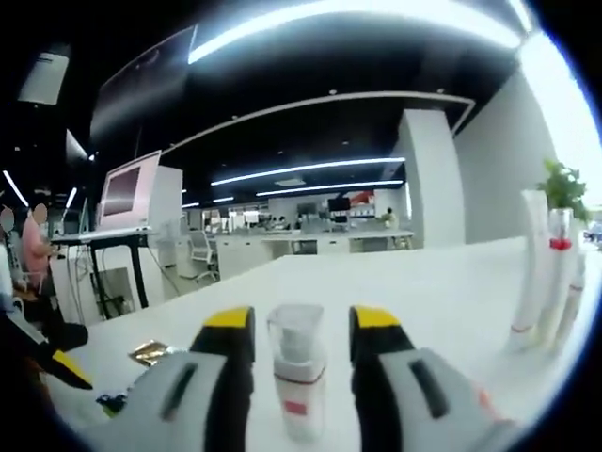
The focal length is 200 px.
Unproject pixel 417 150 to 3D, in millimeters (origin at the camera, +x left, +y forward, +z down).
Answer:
(-1692, 2357, -1067)

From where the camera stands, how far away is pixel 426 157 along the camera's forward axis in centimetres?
231.2

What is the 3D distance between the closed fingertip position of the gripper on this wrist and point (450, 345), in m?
0.220

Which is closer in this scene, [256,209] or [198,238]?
[198,238]

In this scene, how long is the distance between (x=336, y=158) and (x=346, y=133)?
115.0 centimetres

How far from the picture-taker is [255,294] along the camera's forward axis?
48.6 cm

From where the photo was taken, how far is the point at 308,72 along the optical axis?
6.320 ft

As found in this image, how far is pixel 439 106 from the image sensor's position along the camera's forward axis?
2141 millimetres

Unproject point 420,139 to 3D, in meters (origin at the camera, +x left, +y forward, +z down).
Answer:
(-1.777, 2.325, -1.238)

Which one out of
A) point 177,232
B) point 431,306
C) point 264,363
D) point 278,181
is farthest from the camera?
point 278,181

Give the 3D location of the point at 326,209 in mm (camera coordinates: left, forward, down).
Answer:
(-689, 5078, -374)

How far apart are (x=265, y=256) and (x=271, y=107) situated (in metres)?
2.266

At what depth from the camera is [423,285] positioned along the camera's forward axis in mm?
410

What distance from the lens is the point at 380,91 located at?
6.963 ft

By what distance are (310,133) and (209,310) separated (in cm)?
367.7

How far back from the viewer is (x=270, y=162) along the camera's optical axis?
4.709 metres

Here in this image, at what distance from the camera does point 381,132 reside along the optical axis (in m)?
3.246

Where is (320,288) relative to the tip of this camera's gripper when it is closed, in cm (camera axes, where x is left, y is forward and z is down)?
(-4.3, 38.3, 11.8)

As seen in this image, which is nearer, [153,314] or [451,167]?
[153,314]

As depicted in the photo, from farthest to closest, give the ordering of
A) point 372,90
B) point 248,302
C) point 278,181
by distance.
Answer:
point 278,181
point 372,90
point 248,302

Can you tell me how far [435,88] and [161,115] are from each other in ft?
13.956

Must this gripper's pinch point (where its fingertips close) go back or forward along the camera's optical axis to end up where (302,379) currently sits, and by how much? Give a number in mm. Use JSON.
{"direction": "back", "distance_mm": 44}

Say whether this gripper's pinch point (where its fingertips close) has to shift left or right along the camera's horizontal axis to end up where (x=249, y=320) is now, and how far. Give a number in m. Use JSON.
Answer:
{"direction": "left", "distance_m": 0.039}

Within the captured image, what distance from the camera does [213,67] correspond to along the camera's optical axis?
5.438ft

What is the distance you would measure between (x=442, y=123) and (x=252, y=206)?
4671 millimetres

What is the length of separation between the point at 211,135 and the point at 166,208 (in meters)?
2.037

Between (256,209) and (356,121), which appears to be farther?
(256,209)
